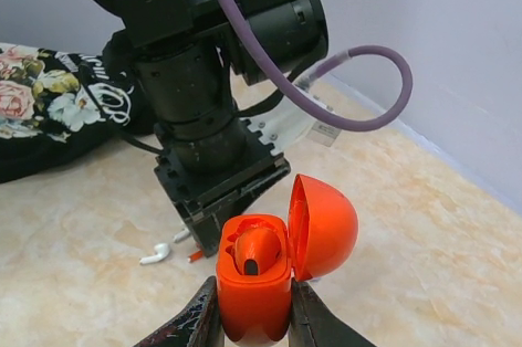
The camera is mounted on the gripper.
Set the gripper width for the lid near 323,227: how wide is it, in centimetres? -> 2.0
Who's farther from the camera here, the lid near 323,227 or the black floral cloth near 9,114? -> black floral cloth
